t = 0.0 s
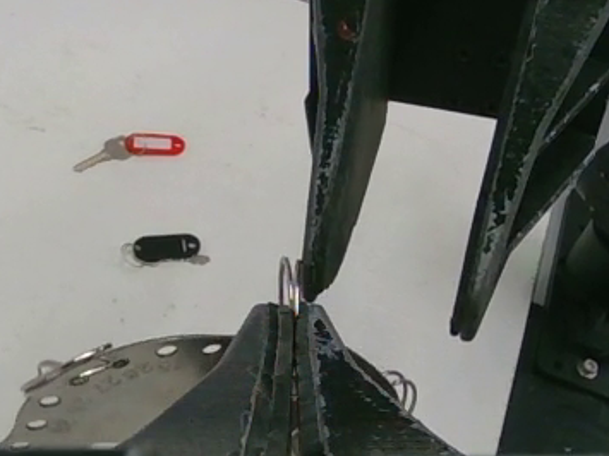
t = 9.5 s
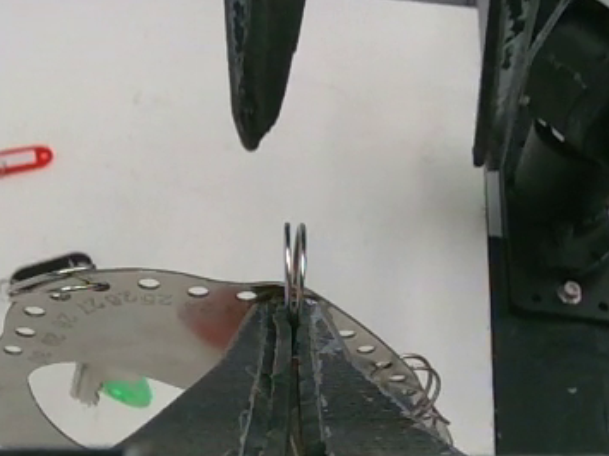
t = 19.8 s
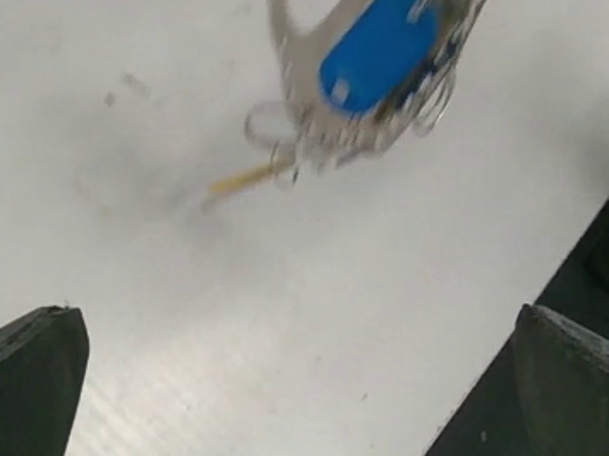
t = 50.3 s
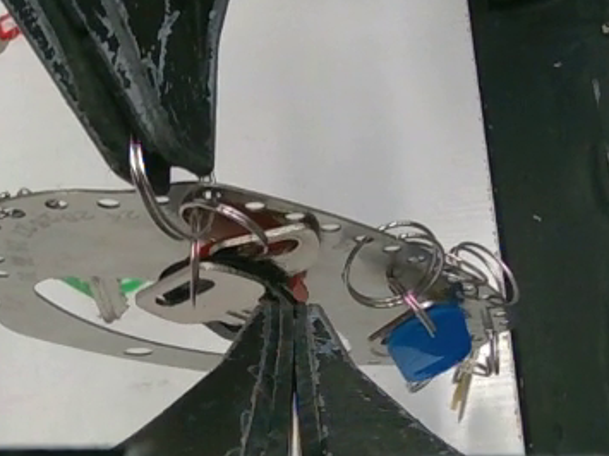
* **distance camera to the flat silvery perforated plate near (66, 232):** 6.3 inches
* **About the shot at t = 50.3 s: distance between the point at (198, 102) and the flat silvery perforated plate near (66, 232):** 1.6 inches
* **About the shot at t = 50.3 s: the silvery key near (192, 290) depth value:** 6.7 inches
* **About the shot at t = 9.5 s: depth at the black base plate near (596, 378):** 16.2 inches
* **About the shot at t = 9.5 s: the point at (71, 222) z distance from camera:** 18.3 inches
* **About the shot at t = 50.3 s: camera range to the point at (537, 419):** 14.7 inches
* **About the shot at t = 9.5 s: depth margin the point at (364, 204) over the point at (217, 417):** 15.7 inches
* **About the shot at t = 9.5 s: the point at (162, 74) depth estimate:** 22.4 inches
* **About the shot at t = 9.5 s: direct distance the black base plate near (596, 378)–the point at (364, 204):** 6.9 inches
